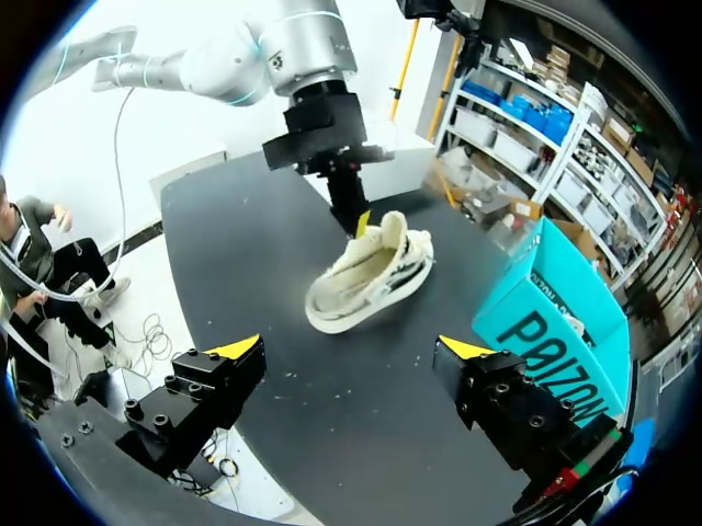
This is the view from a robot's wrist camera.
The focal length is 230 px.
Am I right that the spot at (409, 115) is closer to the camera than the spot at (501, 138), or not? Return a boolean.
false
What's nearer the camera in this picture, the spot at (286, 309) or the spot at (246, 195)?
the spot at (286, 309)
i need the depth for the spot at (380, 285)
12.5 in
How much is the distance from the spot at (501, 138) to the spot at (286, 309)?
85.2 in
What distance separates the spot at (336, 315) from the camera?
12.0 in
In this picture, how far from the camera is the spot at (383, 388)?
11.2 in
